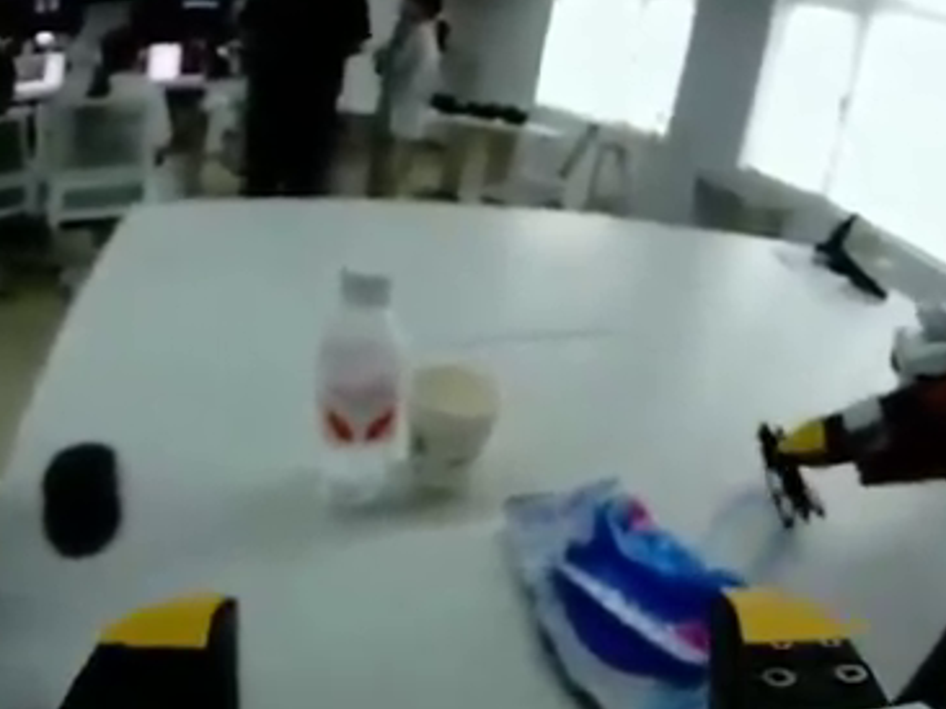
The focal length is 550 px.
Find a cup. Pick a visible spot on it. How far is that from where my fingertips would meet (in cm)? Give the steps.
Where the fingertips would meet: pixel (465, 575), depth ≈ 12.4 cm
Cup: pixel (453, 397), depth ≈ 39.6 cm
Forward = object depth − fingertip depth = 39.6 − 12.4 = 27.2 cm
Right of the fingertips ≈ -1.4 cm
Down from the fingertips ≈ -2.6 cm
Distance = √(forward² + right² + down²) = √(27.2² + (-1.4)² + (-2.6)²) = 27.4 cm
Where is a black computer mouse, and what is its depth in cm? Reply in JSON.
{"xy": [81, 479], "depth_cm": 31.1}
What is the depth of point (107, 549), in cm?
29.6
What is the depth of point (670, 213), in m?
3.263
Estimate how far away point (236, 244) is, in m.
0.793
